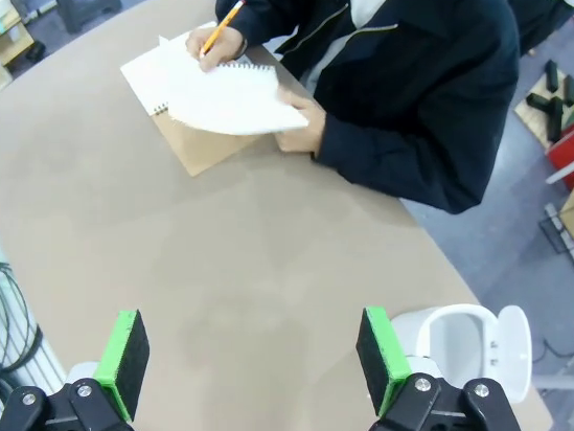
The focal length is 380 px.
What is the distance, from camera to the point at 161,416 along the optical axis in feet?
1.547

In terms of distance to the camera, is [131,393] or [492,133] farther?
[492,133]

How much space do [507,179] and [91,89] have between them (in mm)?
1833

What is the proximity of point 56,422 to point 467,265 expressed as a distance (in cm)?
170.1

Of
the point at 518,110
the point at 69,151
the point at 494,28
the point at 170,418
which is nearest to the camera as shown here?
the point at 494,28

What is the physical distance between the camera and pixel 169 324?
514 mm

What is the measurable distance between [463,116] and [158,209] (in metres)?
0.472

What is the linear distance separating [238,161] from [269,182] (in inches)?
2.35

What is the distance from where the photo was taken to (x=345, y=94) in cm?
63.6

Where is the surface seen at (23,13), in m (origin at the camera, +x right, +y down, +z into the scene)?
(-1.506, -1.179, 1.579)

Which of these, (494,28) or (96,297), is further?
(96,297)

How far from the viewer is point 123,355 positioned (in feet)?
0.347

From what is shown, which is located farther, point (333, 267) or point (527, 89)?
point (527, 89)

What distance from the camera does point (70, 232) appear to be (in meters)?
0.536

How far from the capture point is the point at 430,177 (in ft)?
1.790

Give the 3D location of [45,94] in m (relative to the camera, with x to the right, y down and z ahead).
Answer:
(-0.463, -0.236, 0.603)

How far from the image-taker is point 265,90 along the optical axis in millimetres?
546

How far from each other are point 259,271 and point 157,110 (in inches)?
12.86

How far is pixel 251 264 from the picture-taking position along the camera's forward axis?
553 millimetres

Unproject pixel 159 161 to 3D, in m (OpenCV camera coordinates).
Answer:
(-0.205, -0.088, 0.587)

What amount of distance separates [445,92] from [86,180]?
570mm

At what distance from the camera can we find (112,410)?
7.9 centimetres

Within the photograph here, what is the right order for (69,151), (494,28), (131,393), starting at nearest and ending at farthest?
(131,393), (494,28), (69,151)
